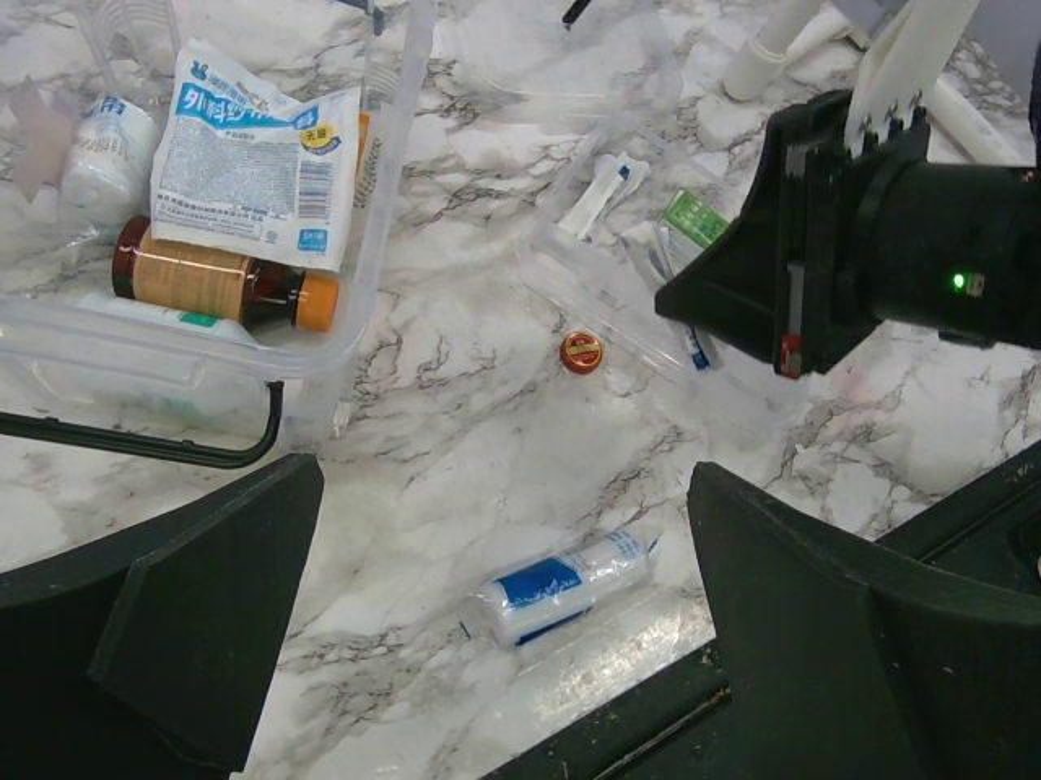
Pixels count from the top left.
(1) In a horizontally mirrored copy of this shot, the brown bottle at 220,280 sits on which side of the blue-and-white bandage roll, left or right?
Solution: right
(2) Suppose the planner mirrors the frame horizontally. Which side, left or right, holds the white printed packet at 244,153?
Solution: right
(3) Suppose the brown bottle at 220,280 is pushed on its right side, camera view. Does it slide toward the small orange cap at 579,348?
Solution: no
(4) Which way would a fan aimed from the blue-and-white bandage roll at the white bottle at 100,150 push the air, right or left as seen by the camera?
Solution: left
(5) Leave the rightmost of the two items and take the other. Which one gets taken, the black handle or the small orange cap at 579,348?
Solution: the black handle
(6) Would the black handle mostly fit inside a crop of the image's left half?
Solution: yes
